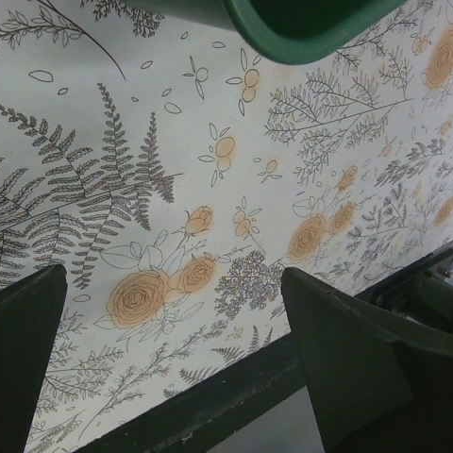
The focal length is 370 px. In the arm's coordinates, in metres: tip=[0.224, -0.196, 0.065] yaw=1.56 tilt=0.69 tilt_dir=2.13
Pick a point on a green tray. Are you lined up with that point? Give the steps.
Green tray: at (290, 32)
Where the gripper would land if it went straight down: (117, 225)
Gap right in the picture ~ 0.010 m
Gap up in the picture ~ 0.087 m
Picture right, in the arm's axes = (cos(yaw), sin(yaw)) = (cos(1.56), sin(1.56)) = (0.011, 1.000)
Picture up, in the arm's axes = (-sin(yaw), cos(yaw)) = (-1.000, 0.011)
Move = gap right * picture right + gap up * picture up = 0.010 * (0.011, 1.000) + 0.087 * (-1.000, 0.011) = (-0.087, 0.011) m
Goal = tip + move = (0.224, -0.196) + (-0.087, 0.011) = (0.137, -0.185) m
Distance to move = sqrt((-0.087)**2 + 0.011**2) = 0.088 m
Lined up (within 0.02 m)? 0.088 >= 0.02, so no
